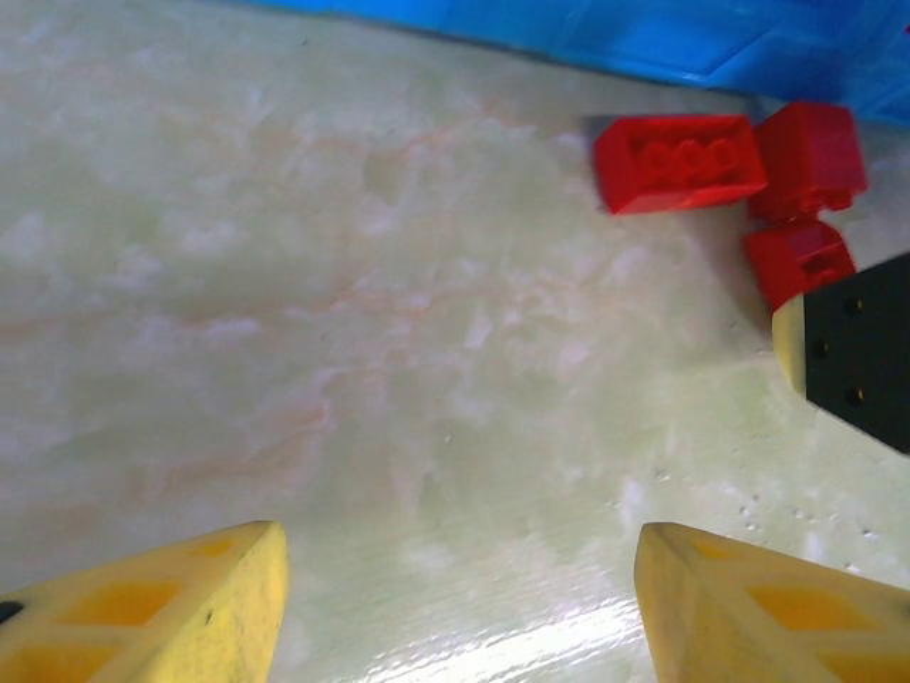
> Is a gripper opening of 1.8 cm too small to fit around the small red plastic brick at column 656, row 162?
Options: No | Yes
Yes
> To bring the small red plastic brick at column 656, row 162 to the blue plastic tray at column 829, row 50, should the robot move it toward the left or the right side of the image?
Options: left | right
right
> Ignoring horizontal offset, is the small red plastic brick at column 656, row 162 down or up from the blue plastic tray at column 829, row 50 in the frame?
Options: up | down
down
